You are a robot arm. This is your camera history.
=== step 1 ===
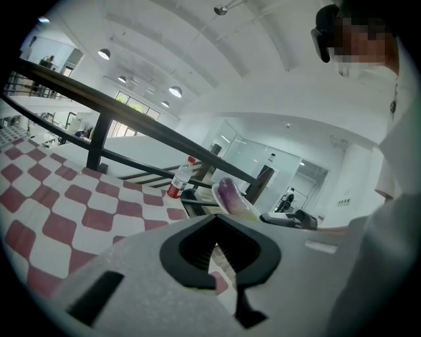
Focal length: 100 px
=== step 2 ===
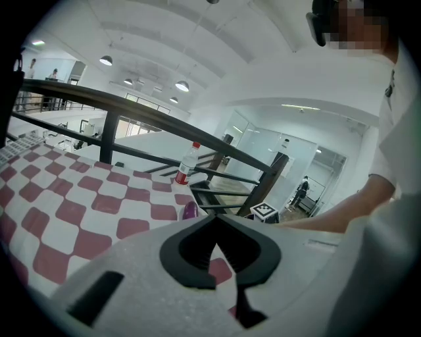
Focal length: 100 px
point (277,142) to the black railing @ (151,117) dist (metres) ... 4.02
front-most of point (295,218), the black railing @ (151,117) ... black railing @ (151,117)
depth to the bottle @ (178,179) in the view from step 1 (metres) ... 0.41
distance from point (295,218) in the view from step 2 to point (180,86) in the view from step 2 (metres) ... 6.67
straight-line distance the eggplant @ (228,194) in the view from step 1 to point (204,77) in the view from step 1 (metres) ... 4.76
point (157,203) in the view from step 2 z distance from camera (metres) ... 0.32
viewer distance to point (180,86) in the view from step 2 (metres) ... 2.91
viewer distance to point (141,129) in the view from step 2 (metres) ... 4.75
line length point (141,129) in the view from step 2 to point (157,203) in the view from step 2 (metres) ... 6.34
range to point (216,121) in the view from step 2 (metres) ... 3.38
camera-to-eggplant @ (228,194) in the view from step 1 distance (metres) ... 0.20
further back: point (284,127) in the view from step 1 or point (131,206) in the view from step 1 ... point (284,127) in the view from step 1
